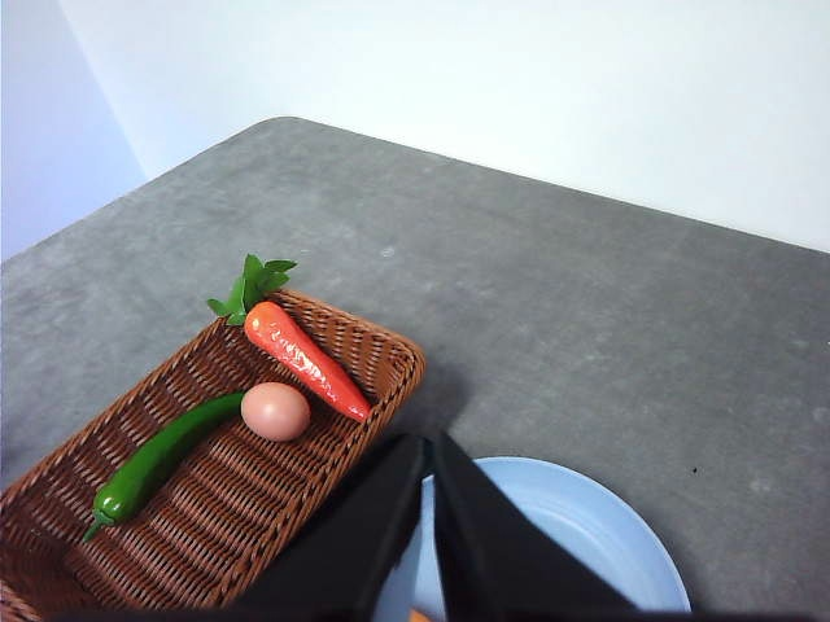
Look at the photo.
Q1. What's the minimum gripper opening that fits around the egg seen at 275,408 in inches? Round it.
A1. 2 inches

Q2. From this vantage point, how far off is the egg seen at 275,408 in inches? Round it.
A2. 17 inches

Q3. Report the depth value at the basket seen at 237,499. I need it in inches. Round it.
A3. 17 inches

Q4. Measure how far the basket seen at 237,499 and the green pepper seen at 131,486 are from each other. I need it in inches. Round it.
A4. 3 inches

